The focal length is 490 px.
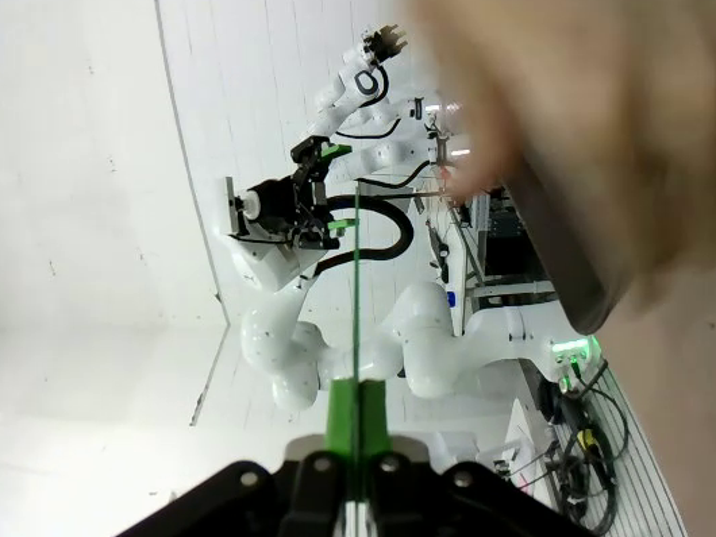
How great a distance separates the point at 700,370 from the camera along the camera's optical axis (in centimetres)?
37.6

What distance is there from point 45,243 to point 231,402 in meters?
1.986

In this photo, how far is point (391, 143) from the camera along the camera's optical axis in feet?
6.060

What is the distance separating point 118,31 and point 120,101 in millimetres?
471

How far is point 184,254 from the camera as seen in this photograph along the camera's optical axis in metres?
3.406

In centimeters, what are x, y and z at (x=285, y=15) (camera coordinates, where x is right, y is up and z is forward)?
(-42.1, 149.4, 255.3)

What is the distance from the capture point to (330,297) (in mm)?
3648

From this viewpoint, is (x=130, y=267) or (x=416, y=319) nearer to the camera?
(x=416, y=319)

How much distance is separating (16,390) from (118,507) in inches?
63.32

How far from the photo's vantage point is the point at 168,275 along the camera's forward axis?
3503 millimetres

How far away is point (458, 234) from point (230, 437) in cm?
191.1

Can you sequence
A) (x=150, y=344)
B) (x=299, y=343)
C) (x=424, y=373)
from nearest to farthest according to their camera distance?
(x=424, y=373), (x=299, y=343), (x=150, y=344)

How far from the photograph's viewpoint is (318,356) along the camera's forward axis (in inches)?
42.46

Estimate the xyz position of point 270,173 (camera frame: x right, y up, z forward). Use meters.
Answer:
(-0.574, 0.630, 3.107)

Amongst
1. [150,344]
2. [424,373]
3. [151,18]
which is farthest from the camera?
[150,344]

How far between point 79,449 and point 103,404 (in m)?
0.437

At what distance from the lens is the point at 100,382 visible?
3.246 m

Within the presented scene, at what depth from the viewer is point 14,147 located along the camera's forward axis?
2.836 metres

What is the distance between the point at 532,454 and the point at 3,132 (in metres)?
3.769

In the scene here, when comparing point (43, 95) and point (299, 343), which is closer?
point (299, 343)

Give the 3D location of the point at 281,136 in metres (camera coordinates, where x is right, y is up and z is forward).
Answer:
(-0.485, 0.841, 2.972)

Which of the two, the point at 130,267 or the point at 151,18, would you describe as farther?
the point at 130,267

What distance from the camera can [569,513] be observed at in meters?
0.909
